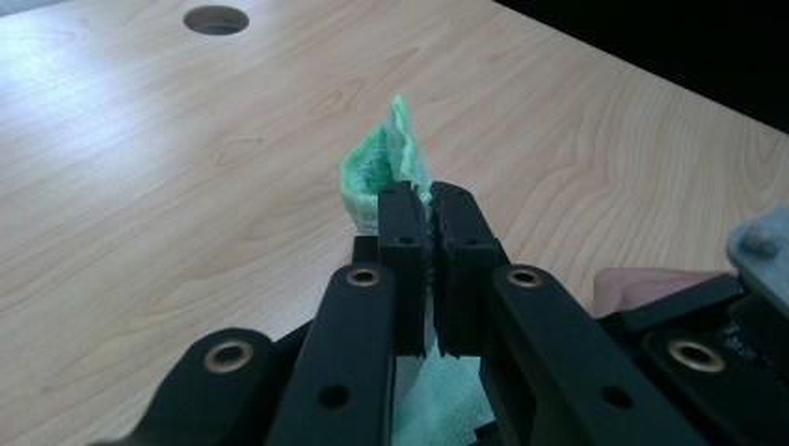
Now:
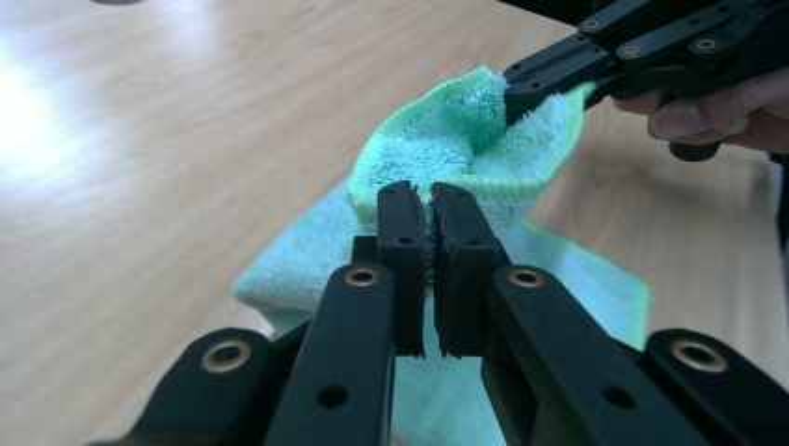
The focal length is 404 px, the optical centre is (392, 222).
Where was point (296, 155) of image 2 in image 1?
hidden
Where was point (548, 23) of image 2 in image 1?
[661, 85]
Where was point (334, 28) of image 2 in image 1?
[439, 79]
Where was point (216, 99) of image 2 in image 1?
[326, 166]
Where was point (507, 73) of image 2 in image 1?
moved
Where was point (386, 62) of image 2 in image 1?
[498, 128]
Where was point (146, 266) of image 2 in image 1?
hidden
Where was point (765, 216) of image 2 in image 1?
out of view
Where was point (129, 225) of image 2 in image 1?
hidden
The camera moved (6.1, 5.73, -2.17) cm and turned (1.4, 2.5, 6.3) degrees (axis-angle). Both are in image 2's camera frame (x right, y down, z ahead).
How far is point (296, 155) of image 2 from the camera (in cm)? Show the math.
Match in image 1: hidden, so can't triangulate
Depth by eye ≈ 23.3 cm
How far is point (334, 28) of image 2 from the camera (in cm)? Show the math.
Match in image 1: (439, 79)
Lens distortion: small
Without the rotation = (439, 79) rotated by (-1.4, -2.5, -6.3) degrees = (406, 87)
Parallax in x = 406 − 334 = 72 px
Pixels from centre = 406 − 392 = 14 px
Depth = (focal length × move right − pixels from centre × move ahead) ÷ parallax = (404 × 6.1 − 14 × (-2.17)) ÷ 72 = (2464.4 − (-30.38)) ÷ 72 = 2494.78 ÷ 72 = 34.6 cm
